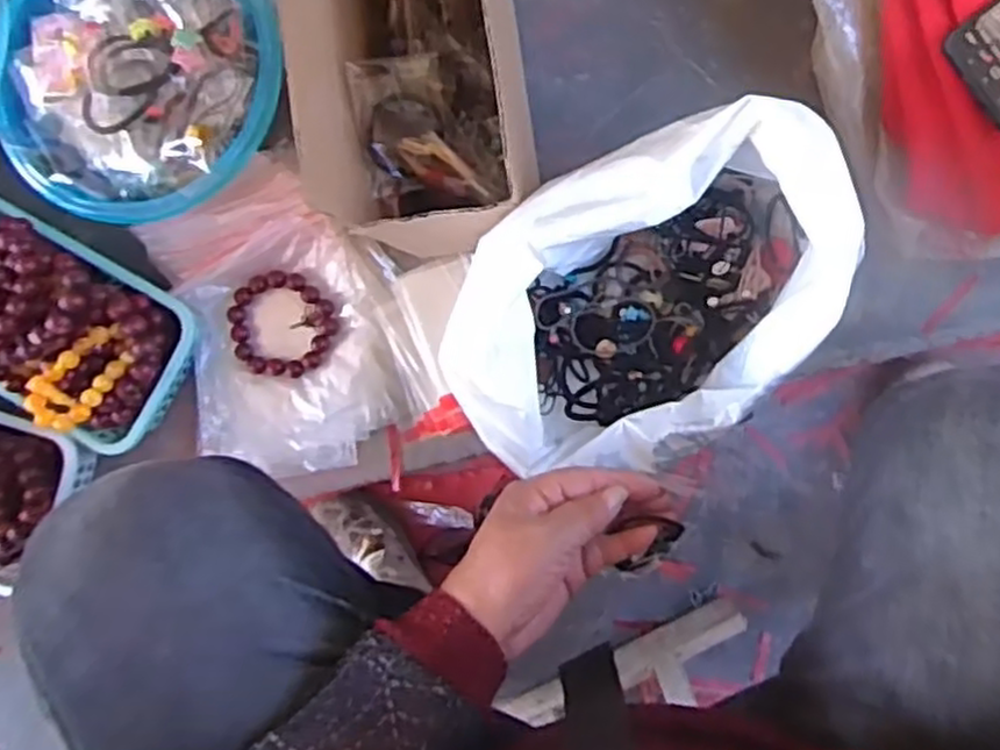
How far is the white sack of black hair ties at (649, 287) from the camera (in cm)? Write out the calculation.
Endpoints: (454, 397), (857, 196)
Actual size ≈ 30.4 cm
Size in pixels = √((857 - 454)² + (397 - 196)²) = 450 px
Focal length ≈ 840 px
Distance from the camera = focal length × actual size / size in pixels = 840 × 30.4 / 450 = 56.7 cm
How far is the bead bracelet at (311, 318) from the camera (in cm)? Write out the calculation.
Endpoints: (228, 322), (340, 322)
Actual size ≈ 8.7 cm
Size in pixels = 340 - 228 = 112 px
Distance from the camera = focal length × actual size / size in pixels = 840 × 8.7 / 112 = 65.2 cm
